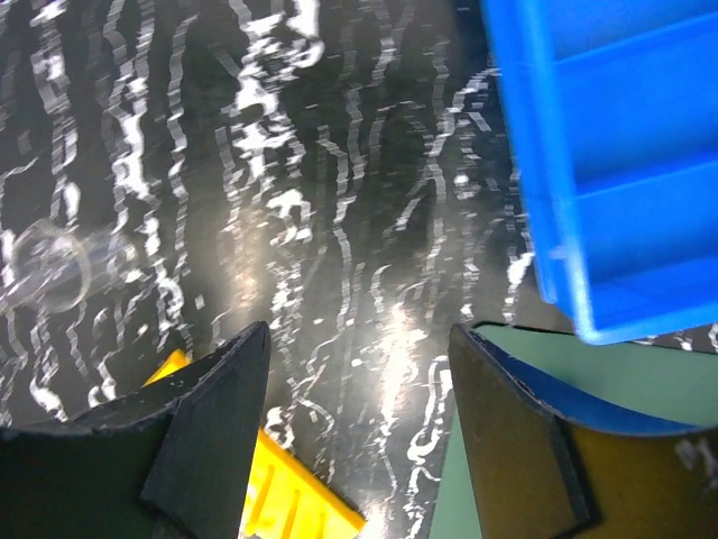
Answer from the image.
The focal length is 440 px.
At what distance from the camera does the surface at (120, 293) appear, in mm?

about 375 mm

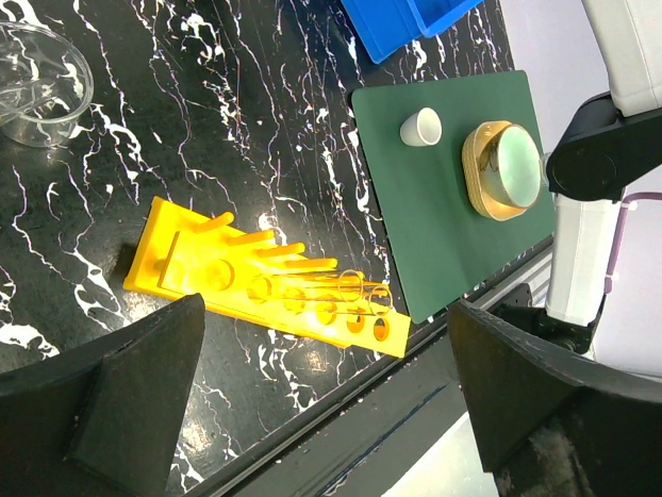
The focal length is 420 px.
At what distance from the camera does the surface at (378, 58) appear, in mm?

about 500 mm

